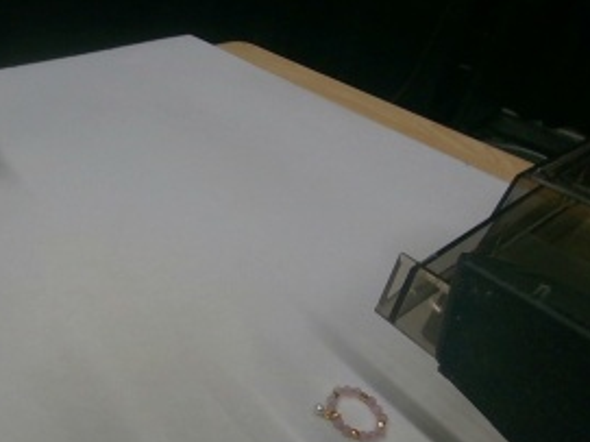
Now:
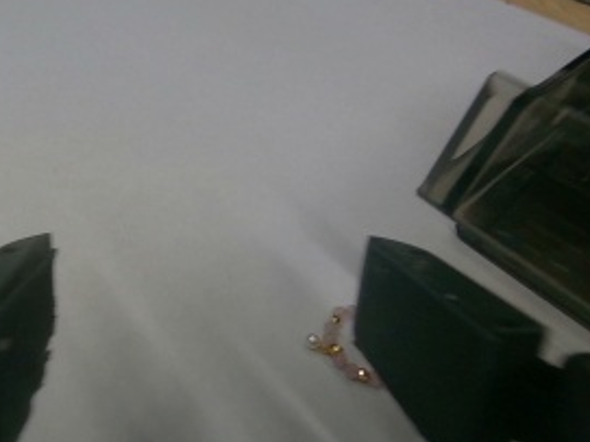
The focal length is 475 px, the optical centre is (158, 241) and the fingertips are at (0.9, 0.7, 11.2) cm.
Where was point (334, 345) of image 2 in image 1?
[334, 412]
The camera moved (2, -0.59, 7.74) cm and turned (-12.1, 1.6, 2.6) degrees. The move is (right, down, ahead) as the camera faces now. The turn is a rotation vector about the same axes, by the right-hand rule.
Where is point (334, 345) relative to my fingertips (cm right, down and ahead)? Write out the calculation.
Same point in image 1: (334, 412)
Lens distortion: small
With the camera's turn undone = (334, 412) rotated by (12.1, -1.6, -2.6) degrees = (316, 297)
Parallax in y = 297 - 345 = -48 px
Pixels from centre = 297 - 241 = 56 px
Depth = (focal length × move down - pixels from centre × move ahead) / parallax = (475 × (-0.59) - 56 × 7.74) / (-48) = (-280.25 - 433.44) / (-48) = -713.69 / (-48) = 14.9 cm
Right of the camera = (x - centre x) × depth / focal length = (334 - 158) × 14.9 / 475 = 5.5 cm
Down from the camera = (y - centre y) × depth / focal length = (345 - 241) × 14.9 / 475 = 3.3 cm
Offset = (right, down, depth) - fingertips = (5.5, 3.3, 14.9) - (0.9, 0.7, 11.2) = (4.6, 2.6, 3.7) cm
Between the fingers? no
